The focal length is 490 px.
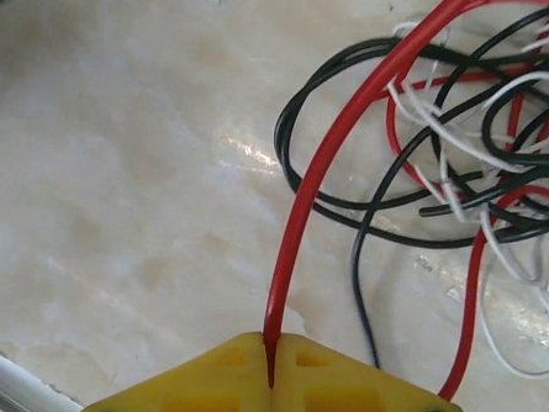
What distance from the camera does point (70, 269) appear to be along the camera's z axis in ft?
0.664

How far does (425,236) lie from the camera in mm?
194

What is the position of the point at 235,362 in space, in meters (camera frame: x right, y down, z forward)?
(-0.007, 0.026, 0.082)

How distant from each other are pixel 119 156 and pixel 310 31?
94mm

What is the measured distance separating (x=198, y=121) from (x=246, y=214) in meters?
0.043

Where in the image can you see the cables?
(511, 123)

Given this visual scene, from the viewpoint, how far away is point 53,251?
20.3cm

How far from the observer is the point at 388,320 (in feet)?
0.642

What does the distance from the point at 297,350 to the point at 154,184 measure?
131mm

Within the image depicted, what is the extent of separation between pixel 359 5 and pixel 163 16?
0.265ft

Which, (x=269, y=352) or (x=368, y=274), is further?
(x=368, y=274)

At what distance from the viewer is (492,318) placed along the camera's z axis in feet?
0.634

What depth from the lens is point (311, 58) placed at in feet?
0.636

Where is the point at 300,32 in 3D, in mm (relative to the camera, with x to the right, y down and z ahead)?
(11, -71, 194)

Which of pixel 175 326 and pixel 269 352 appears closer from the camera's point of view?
pixel 269 352

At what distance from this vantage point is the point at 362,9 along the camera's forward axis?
192 millimetres

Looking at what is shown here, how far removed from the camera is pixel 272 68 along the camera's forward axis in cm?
19.5
